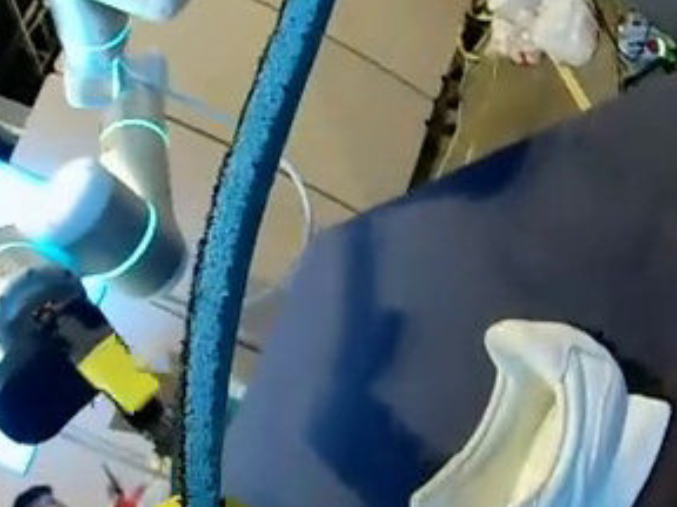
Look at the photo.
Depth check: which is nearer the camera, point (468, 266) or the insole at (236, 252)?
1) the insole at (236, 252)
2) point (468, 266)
1
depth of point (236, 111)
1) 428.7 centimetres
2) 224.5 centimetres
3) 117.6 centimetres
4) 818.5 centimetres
2
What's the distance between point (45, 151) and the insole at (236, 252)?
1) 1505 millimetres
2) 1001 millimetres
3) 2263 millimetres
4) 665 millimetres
3
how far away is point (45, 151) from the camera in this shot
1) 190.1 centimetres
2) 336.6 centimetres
1
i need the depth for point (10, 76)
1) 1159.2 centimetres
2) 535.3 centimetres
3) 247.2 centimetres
2
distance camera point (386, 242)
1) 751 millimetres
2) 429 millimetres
1
